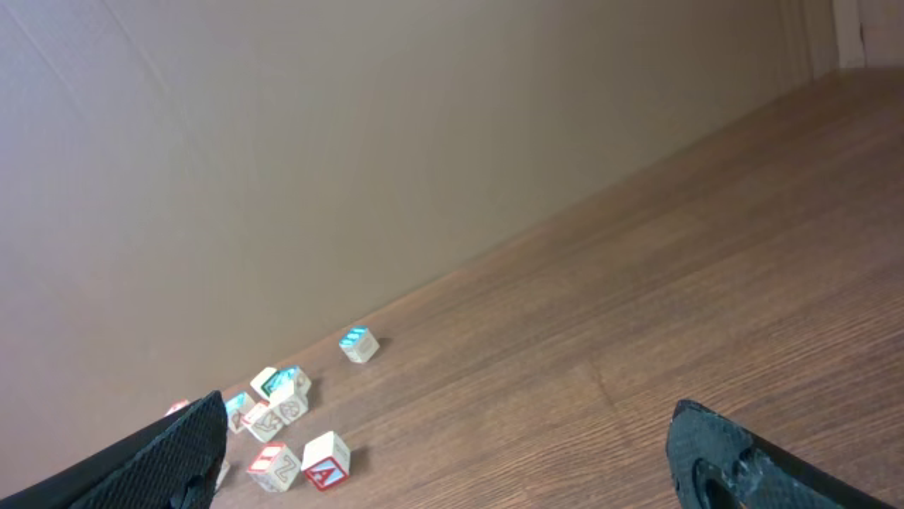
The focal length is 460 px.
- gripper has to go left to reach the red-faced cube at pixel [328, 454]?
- yes
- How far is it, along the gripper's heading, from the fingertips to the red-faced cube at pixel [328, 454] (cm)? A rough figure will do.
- 20 centimetres or so.
